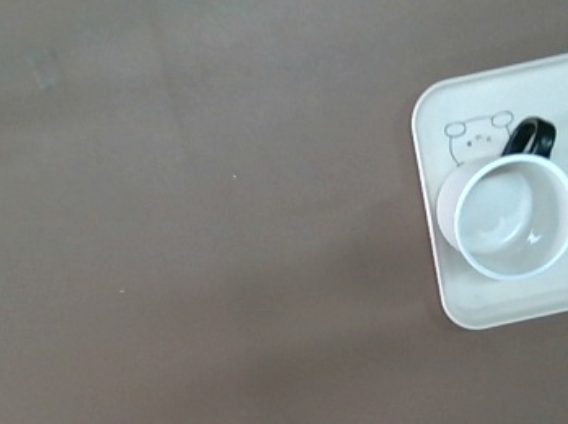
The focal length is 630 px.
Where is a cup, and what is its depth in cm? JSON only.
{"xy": [508, 210], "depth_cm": 55.6}
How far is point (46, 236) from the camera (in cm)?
55.1
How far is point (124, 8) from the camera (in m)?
0.508
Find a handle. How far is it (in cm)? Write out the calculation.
Location: (533, 137)
Endpoints: (512, 136), (554, 137)
Apparent size = √((554 − 512)² + (137 − 136)²) = 42 px
Actual size ≈ 3.4 cm
Depth = focal length × actual size / apparent size = 630 × 3.4 / 42 = 51.0 cm
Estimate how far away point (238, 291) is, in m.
0.568
